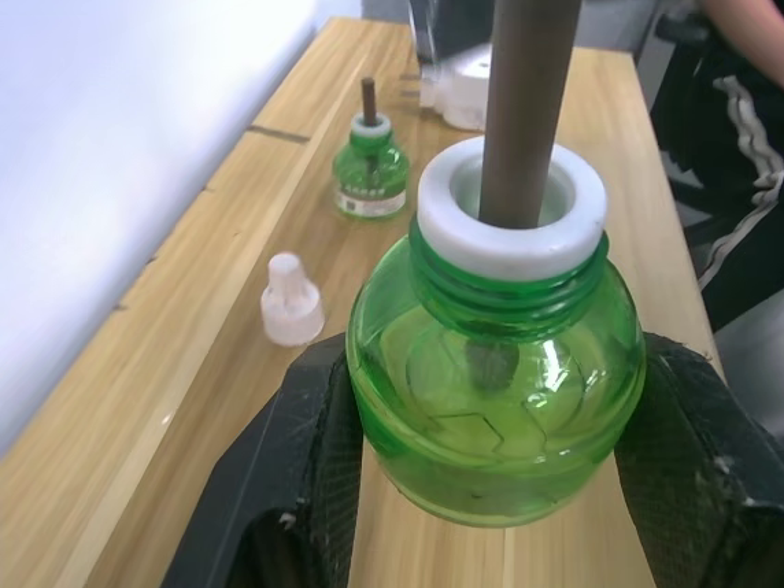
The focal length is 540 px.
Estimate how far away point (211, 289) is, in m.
0.271
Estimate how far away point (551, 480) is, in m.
0.075
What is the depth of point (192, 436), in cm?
21.9
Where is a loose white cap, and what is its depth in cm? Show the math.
Position in the image: (291, 302)
Opposite edges: (261, 299), (321, 299)
Apparent size = 321 - 261 = 60 px
Physical size: about 2.5 cm
Depth = focal length * physical size / apparent size = 540 * 2.5 / 60 = 22.5 cm
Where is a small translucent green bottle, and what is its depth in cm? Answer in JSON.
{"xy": [496, 381], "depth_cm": 6.9}
